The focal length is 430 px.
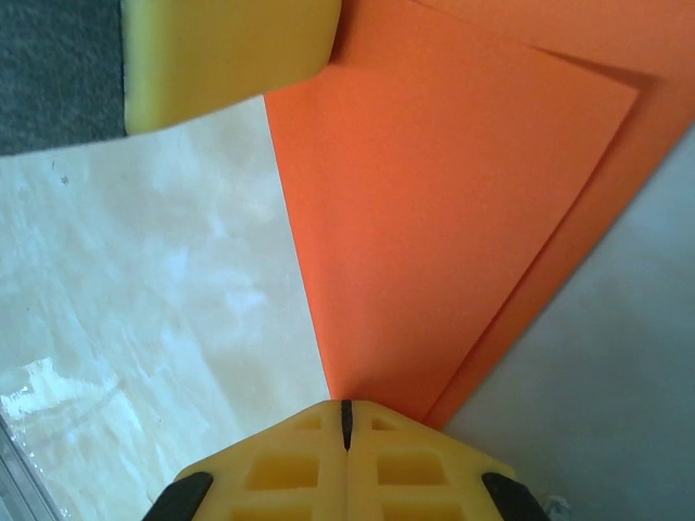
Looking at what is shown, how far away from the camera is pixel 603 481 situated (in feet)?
0.221

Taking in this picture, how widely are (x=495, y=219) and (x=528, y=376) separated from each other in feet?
0.088

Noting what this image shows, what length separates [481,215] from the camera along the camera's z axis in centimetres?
7.0

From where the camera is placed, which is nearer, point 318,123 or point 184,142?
point 318,123

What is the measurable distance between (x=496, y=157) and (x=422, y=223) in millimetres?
17

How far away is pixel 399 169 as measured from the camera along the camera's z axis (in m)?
0.078

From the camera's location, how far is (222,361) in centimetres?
11.9

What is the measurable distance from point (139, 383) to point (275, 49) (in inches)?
4.99

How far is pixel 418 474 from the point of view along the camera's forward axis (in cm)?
7.2

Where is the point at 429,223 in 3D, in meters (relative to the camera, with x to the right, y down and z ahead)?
(0.015, -0.007, 0.076)

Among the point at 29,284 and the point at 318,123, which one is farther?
the point at 29,284

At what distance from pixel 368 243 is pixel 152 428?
0.375 feet

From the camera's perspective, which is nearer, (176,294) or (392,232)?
(392,232)

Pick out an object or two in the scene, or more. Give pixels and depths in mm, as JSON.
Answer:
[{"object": "table", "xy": [130, 304], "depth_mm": 142}]

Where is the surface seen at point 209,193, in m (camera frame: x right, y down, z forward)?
(-0.036, -0.018, 0.110)

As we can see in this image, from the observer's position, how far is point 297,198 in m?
0.093

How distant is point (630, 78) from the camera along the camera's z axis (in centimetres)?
5.5

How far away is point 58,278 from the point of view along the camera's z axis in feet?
0.567
